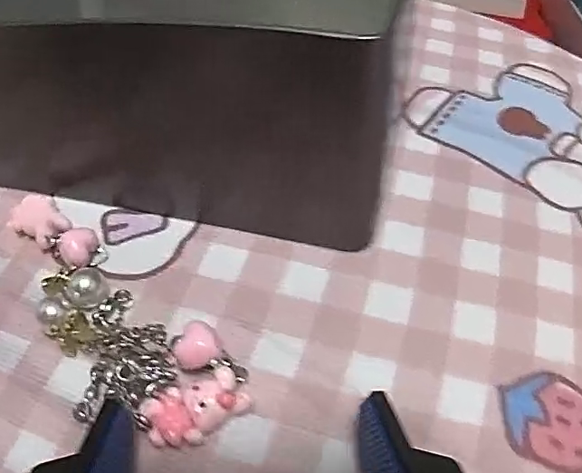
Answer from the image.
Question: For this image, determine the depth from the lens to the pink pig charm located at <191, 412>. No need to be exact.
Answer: 0.13 m.

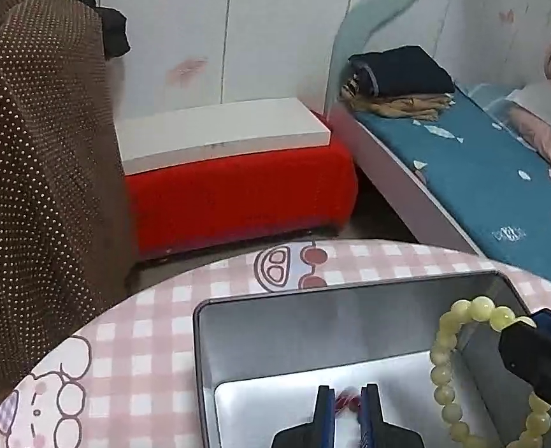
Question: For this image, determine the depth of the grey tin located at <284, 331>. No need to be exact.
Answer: 0.17 m.

